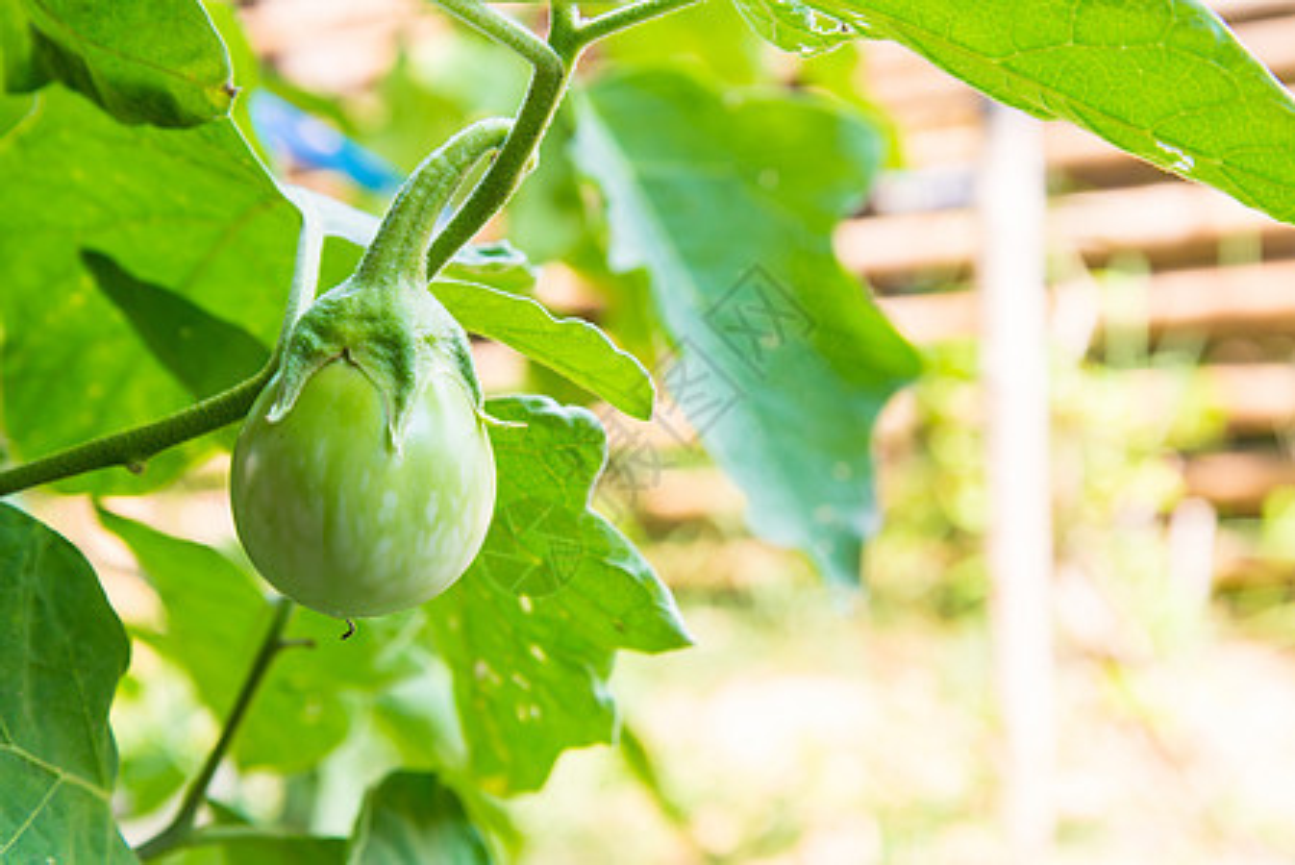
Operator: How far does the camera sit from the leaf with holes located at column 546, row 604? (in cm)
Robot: 39
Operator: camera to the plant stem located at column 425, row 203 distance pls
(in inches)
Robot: 13
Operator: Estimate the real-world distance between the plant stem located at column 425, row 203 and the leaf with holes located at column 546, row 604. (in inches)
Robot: 3
